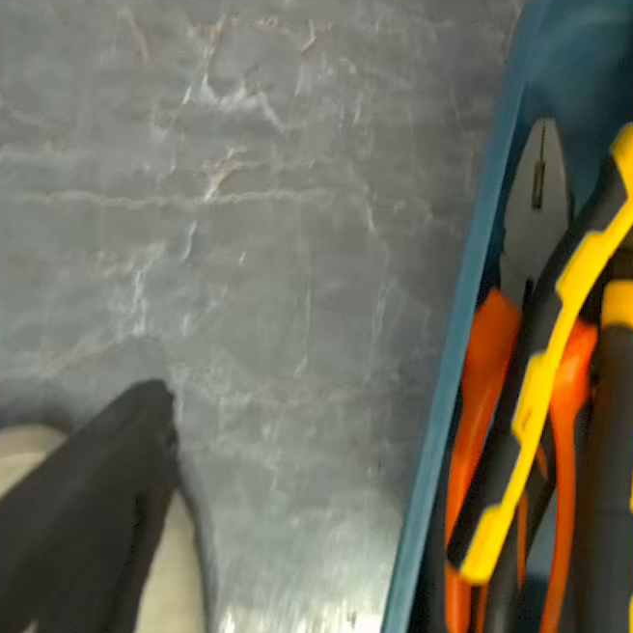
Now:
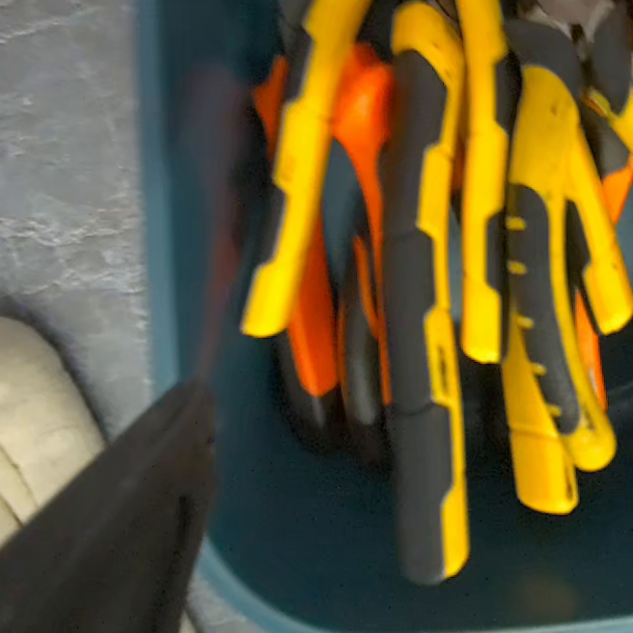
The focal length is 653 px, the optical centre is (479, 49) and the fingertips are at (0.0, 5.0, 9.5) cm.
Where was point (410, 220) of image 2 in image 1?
[622, 497]
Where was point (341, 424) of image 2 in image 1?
out of view
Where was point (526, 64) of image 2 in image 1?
out of view
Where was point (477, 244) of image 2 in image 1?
out of view
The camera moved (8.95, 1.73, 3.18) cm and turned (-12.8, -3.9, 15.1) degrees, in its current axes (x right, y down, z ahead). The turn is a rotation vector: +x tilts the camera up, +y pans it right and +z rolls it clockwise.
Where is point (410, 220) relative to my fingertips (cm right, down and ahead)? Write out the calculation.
In image 1: (622, 497)
Lens distortion: small
Corrected for the turn = (622, 497) rotated by (12.8, 3.9, -15.1) degrees = (736, 265)
Shift in x = 736 - 410 = 326 px
Pixels from centre = 736 - 479 = 257 px
Depth = (focal length * move right - pixels from centre * move ahead) / shift = (653 * 8.95 - 257 * 3.18) / 326 = (5844.35 - 817.26) / 326 = 5027.09 / 326 = 15.4 cm
Right of the camera: about -1.6 cm
Down from the camera: about 3.8 cm
From the fingertips = (right, down, depth) - fingertips = (-1.6, 3.8, 15.4) - (0.0, 5.0, 9.5) = (-1.6, -1.2, 5.9) cm
Between the fingers? no
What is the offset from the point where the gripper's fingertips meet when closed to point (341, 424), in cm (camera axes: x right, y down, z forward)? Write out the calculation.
In image 1: out of view, so can't triangulate
Estimated depth: about 19.0 cm
Right of the camera: about -4.0 cm
Down from the camera: about 10.2 cm
From the fingertips = (right, down, depth) - fingertips = (-4.0, 10.2, 19.0) - (0.0, 5.0, 9.5) = (-4.0, 5.2, 9.5) cm
Between the fingers? no
